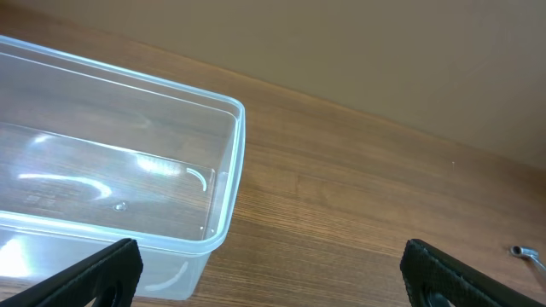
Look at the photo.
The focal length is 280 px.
(1) Figure out the distance from the fingertips to the container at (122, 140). (in centimeters)
Solution: 31.5 cm
